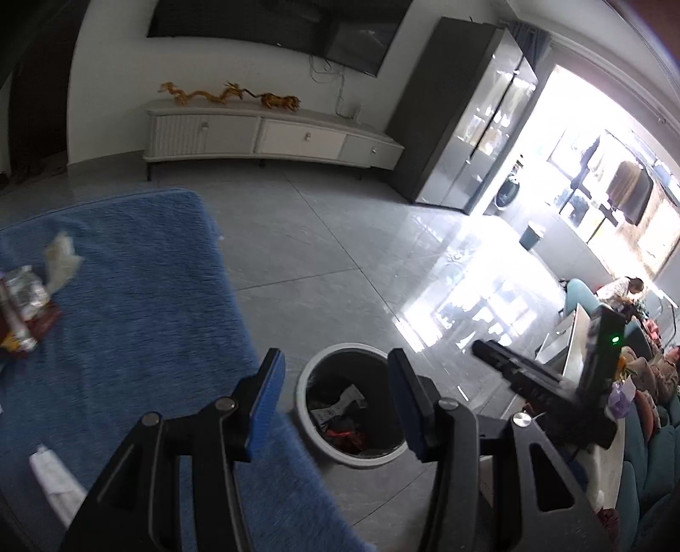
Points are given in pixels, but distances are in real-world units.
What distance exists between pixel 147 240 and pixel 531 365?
0.471 m

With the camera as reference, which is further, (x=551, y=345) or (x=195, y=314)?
(x=551, y=345)

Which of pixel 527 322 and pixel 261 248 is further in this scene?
pixel 527 322

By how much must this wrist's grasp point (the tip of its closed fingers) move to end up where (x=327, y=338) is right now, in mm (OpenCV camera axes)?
(-30, 136, 711)

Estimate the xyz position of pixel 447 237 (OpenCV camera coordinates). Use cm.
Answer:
(83.6, -37.1, 182.1)

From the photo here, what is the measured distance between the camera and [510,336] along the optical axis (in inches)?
50.19

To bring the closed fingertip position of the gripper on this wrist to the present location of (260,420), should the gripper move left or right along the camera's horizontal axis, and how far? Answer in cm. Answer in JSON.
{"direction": "left", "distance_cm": 2.5}

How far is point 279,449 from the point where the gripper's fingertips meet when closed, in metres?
0.111

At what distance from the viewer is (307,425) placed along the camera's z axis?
37.8 centimetres

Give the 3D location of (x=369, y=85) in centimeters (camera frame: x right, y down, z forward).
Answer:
(24.9, -153.0, 154.1)

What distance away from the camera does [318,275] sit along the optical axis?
3.388 feet

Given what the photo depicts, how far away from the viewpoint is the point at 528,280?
204.0 centimetres

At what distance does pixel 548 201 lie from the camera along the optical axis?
2.453m

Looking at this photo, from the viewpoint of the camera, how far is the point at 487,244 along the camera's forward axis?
7.027 feet

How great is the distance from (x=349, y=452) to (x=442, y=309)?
2.946 feet

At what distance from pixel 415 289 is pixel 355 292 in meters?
0.344

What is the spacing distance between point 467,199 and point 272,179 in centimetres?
194.7

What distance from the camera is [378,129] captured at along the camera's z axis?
76.05 inches

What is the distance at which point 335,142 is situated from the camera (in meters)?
1.539

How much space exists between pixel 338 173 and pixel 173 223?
1.784 m

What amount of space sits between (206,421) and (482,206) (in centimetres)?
310.8

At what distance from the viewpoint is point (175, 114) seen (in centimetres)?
88.1

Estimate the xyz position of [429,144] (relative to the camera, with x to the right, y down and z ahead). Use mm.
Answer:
(704, -1082, 1694)

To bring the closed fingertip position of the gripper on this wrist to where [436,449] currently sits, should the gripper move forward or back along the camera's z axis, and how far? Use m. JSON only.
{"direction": "back", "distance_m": 0.068}

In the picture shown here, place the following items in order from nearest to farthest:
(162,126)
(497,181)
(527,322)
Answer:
(162,126) < (527,322) < (497,181)

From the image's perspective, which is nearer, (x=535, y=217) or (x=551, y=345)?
(x=551, y=345)

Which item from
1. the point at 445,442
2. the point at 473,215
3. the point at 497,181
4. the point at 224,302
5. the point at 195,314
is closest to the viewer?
the point at 445,442
